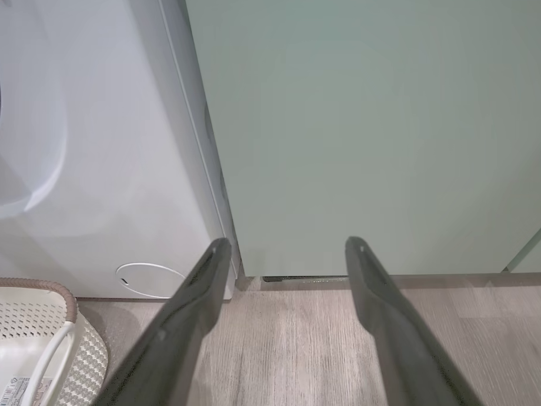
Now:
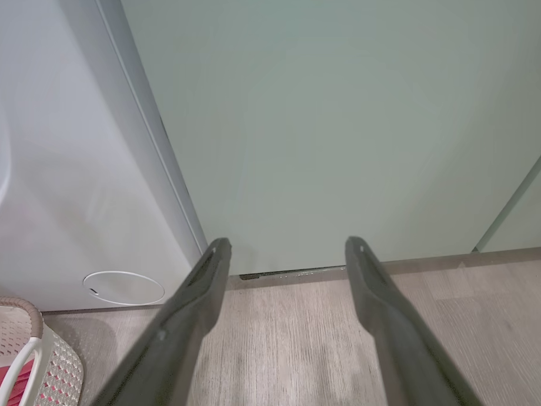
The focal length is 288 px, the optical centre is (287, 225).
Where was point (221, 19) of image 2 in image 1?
[279, 28]
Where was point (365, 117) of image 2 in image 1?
[408, 129]
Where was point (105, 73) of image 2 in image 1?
[164, 74]
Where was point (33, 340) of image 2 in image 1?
[67, 324]
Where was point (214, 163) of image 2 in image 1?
[254, 165]
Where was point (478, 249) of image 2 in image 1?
[509, 269]
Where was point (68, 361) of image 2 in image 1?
[96, 347]
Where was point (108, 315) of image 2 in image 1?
[134, 305]
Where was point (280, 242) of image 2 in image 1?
[308, 247]
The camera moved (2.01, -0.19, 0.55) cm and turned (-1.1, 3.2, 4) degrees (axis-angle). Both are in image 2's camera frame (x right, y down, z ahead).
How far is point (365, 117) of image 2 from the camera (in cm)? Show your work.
In image 1: (408, 129)
Lens distortion: small
Corrected for the turn = (408, 129) rotated by (1.1, -3.2, -4) degrees = (383, 117)
Parallax in x = 383 - 365 = 18 px
Pixels from centre = 383 - 287 = 96 px
Depth = (focal length * move right - pixels from centre * move ahead) / parallax = (288 * 2.01 - 96 * 0.55) / 18 = (578.88 - 52.8) / 18 = 526.08 / 18 = 29.2 cm
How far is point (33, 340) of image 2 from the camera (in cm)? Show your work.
In image 1: (67, 324)
Lens distortion: too large to triangulate
Depth ≈ 33.7 cm
